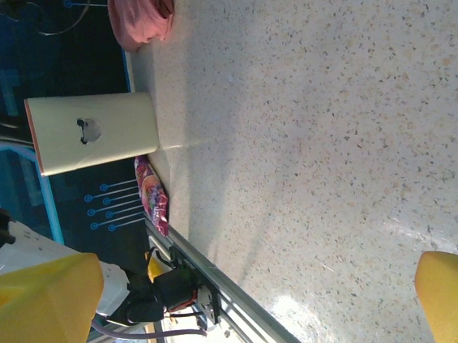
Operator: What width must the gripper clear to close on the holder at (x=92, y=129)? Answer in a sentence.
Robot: The width across the holder at (x=92, y=129) works out to 3.2 centimetres.
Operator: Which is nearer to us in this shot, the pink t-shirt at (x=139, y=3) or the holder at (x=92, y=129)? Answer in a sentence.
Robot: The nearer to the camera, of the pink t-shirt at (x=139, y=3) and the holder at (x=92, y=129), is the pink t-shirt.
